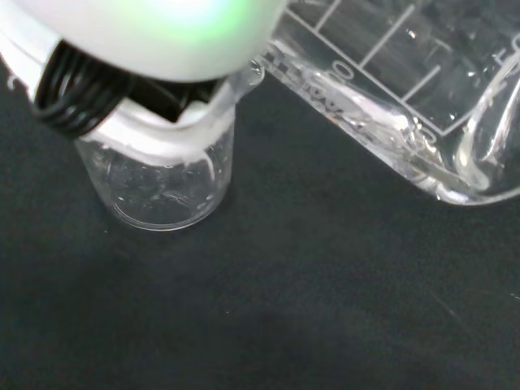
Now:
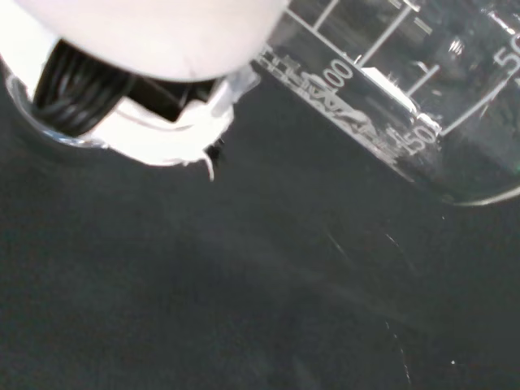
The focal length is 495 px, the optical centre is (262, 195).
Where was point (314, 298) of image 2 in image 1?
[430, 375]
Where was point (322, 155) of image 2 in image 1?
[414, 211]
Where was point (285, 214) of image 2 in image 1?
[379, 278]
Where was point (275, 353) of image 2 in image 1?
out of view
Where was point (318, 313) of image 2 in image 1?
out of view
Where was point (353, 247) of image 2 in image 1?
[471, 311]
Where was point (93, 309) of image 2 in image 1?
out of view
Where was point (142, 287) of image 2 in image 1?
[227, 369]
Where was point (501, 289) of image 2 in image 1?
out of view
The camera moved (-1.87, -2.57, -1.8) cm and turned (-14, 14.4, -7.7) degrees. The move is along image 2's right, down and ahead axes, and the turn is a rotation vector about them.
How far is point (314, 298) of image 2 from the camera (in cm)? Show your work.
Same point in image 1: (430, 375)
Lens distortion: small
Corrected for the turn = (430, 375) rotated by (14, -14.4, 7.7) degrees = (279, 252)
Disparity in y = 252 - 298 = -46 px
Pixels from centre = 252 - 195 = 57 px
Depth = (focal length × move down - pixels from centre × move ahead) / disparity = (495 × (-2.57) - 57 × (-1.8)) / (-46) = (-1272.15 - (-102.6)) / (-46) = -1169.55 / (-46) = 25.4 cm
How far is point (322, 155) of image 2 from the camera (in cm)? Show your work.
Same point in image 1: (414, 211)
Lens distortion: small
Corrected for the turn = (414, 211) rotated by (14, -14.4, 7.7) degrees = (291, 102)
Disparity in y = 102 - 155 = -53 px
Pixels from centre = 102 - 195 = -93 px
Depth = (focal length × move down - pixels from centre × move ahead) / disparity = (495 × (-2.57) - (-93) × (-1.8)) / (-53) = (-1272.15 - 167.4) / (-53) = -1439.55 / (-53) = 27.2 cm
